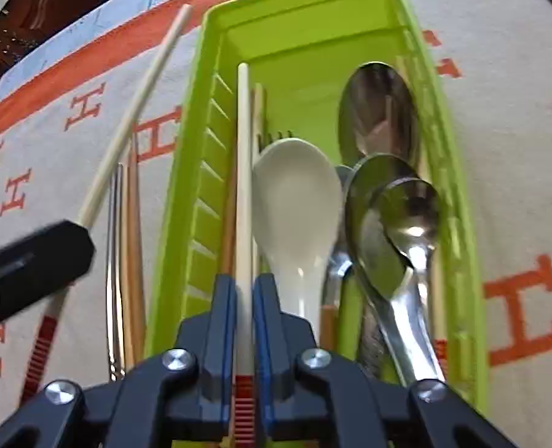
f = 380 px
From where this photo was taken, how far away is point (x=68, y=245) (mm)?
I'd estimate 95 mm.
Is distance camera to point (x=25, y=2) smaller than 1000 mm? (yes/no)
yes
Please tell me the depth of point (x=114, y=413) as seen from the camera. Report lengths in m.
Roughly 0.064 m.
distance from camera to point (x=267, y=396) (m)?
It's about 0.076 m away.
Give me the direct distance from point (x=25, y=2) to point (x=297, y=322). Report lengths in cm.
About 91.5 cm apart.
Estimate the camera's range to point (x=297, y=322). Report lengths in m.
Around 0.101 m.
